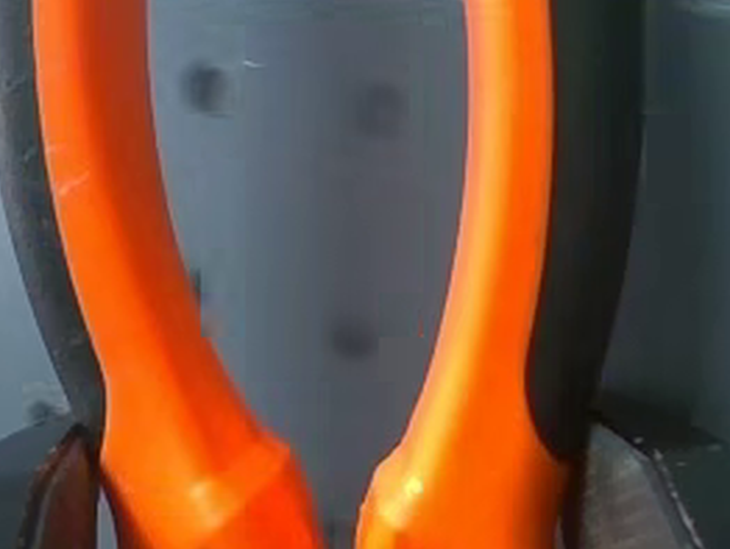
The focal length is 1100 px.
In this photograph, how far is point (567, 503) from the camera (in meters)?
0.09

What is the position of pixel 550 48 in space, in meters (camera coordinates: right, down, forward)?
(0.013, -0.016, 0.081)

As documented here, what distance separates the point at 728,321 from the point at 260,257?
52 mm

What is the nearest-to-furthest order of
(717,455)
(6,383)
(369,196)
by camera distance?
(717,455)
(369,196)
(6,383)

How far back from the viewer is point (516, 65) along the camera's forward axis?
81 mm

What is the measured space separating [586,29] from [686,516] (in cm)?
3.4

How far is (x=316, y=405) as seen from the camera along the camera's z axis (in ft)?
0.41

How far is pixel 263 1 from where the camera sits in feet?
0.41

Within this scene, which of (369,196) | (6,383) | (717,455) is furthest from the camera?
(6,383)

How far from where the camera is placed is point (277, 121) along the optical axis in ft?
0.42

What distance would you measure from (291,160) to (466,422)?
5.0cm

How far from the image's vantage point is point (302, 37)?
12.4 cm

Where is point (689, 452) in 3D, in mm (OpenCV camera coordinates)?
(23, 13, 81)

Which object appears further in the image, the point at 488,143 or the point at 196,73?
the point at 196,73

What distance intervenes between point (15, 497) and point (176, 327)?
0.062 feet

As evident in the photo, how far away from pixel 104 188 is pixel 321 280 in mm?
45

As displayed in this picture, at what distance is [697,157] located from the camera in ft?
0.34

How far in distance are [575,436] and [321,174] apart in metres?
0.05

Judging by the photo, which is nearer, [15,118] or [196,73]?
[15,118]

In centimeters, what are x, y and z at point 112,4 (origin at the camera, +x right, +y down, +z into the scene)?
(-1.9, -2.0, 8.1)

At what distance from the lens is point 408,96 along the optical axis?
4.63 inches

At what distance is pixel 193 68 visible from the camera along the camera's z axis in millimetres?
131

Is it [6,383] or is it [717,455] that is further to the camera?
[6,383]
